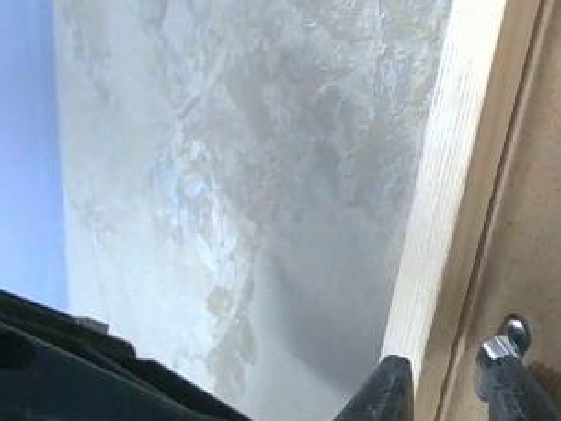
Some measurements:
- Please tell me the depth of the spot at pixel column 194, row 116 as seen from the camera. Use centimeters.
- Around 32.3cm.
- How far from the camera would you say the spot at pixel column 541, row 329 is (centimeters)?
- Maybe 13.6cm.
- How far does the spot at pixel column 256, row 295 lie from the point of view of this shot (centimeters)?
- 28.3cm or so.
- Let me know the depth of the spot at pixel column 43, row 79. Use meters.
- It's 0.573m away.
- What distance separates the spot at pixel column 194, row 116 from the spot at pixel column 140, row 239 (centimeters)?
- I'd say 10.4cm.
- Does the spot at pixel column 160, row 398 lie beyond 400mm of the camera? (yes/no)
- No
